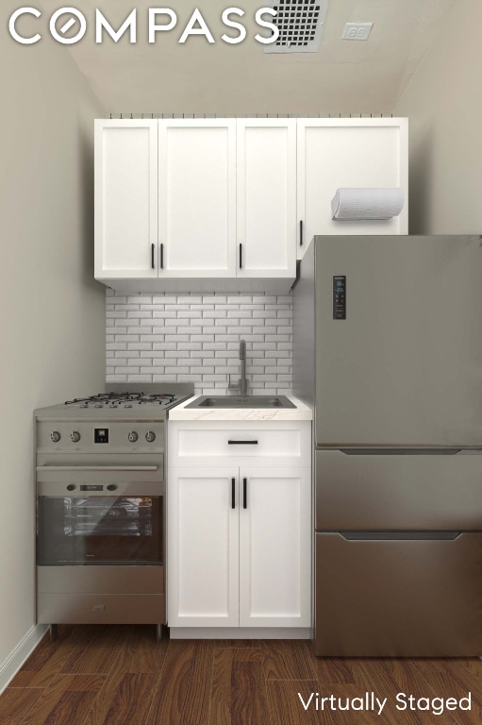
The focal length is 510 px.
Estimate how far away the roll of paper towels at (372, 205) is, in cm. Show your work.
Opposite edges: (330, 205), (403, 205)
Actual size ≈ 35.4 cm
Size in pixels = 403 - 330 = 73 px
Distance from the camera = focal length × actual size / size in pixels = 510 × 35.4 / 73 = 247.3 cm
